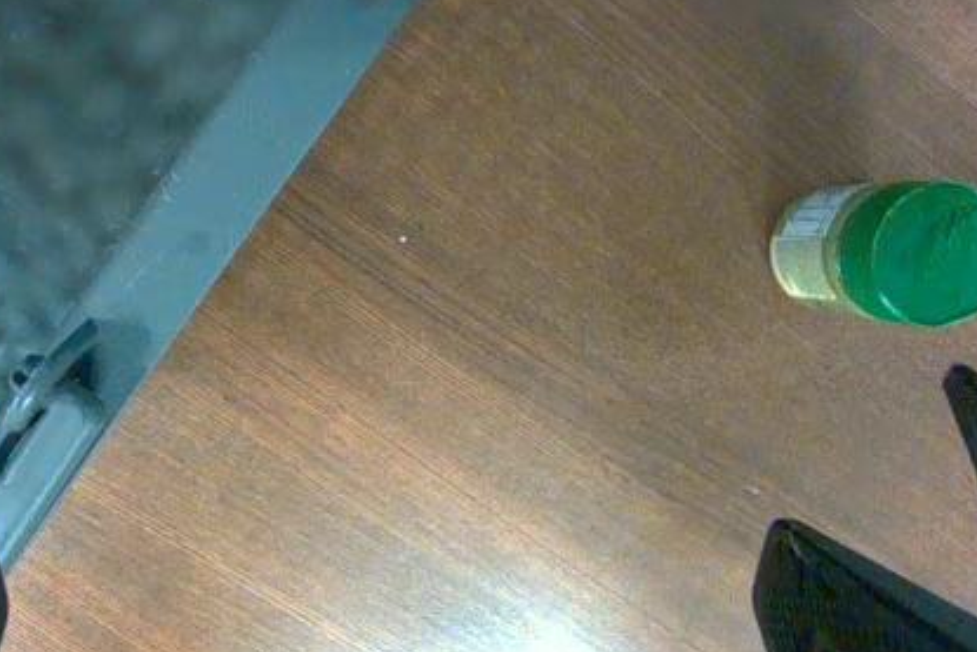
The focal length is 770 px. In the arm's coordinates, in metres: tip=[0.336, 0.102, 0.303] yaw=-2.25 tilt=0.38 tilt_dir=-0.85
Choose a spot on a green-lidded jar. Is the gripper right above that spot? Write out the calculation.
Green-lidded jar: at (893, 250)
Going straight down, the gripper lands at: (343, 315)
Gap right in the picture ≈ 0.242 m
Gap up in the picture ≈ 0.039 m
Picture right, in the arm's axes = (cos(yaw), sin(yaw)) = (cos(-2.25), sin(-2.25)) = (-0.628, -0.778)
Picture up, in the arm's axes = (-sin(yaw), cos(yaw)) = (0.778, -0.628)
Move = gap right × picture right + gap up × picture up = 0.242 × (-0.628, -0.778) + 0.039 × (0.778, -0.628) = (-0.122, -0.213) m
Target = tip + move = (0.336, 0.102) + (-0.122, -0.213) = (0.214, -0.111) m
Distance to move = √((-0.122)² + (-0.213)²) = 0.245 m
Lined up (within 0.02 m)? 0.245 ≥ 0.02, so no
